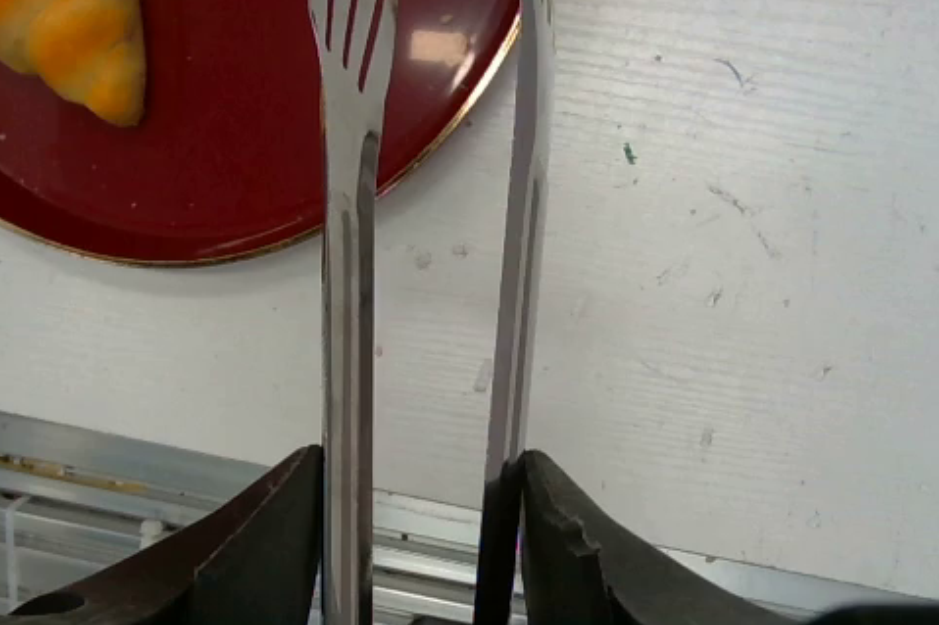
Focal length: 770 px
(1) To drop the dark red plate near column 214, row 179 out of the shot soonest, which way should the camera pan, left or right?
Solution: right
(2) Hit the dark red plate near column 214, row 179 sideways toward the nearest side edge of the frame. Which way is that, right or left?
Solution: left
